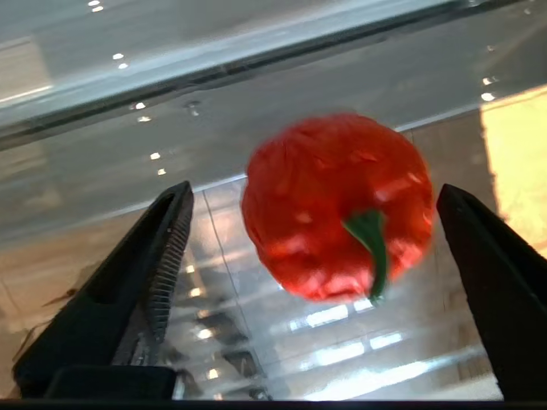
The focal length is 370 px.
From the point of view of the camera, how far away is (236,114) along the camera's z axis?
233 mm

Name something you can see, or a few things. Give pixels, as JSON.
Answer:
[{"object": "red fruit", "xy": [337, 205]}]

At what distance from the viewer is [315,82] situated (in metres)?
0.234

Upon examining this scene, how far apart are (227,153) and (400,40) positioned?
130mm

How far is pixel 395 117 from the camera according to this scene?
237mm

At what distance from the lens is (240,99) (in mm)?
233

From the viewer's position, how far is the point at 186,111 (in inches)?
9.13

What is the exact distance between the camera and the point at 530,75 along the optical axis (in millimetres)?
229

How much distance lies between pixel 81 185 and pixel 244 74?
0.126 meters

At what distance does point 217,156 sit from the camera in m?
0.237

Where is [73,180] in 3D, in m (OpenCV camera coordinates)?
(-0.128, -0.016, 0.242)

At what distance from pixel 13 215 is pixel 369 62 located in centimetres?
25.0

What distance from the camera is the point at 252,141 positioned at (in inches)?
9.21

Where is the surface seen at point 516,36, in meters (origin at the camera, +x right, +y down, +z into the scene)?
(0.155, -0.107, 0.229)

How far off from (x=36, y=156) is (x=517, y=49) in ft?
1.031
